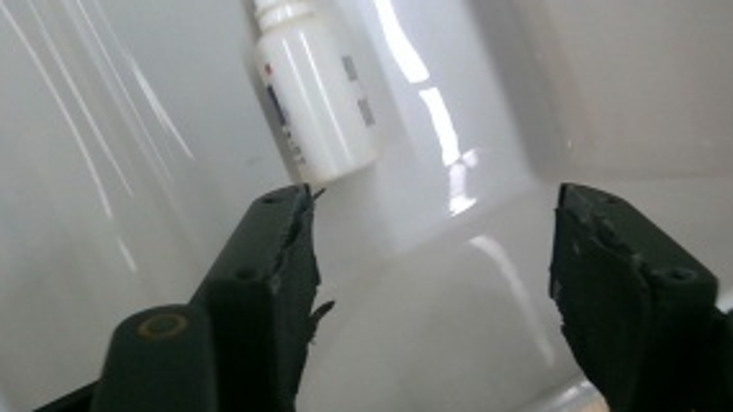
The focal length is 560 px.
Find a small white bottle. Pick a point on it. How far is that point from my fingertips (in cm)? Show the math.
Where the fingertips would meet: pixel (434, 230), depth ≈ 11.2 cm
Small white bottle: pixel (309, 93), depth ≈ 18.2 cm
Forward = object depth − fingertip depth = 18.2 − 11.2 = 7.0 cm
Right of the fingertips ≈ -3.5 cm
Down from the fingertips ≈ -4.0 cm
Total distance = √(forward² + right² + down²) = √(7.0² + (-3.5)² + (-4.0)²) = 8.8 cm
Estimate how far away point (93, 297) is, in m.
0.19
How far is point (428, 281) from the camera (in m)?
0.19
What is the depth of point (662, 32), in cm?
16.9
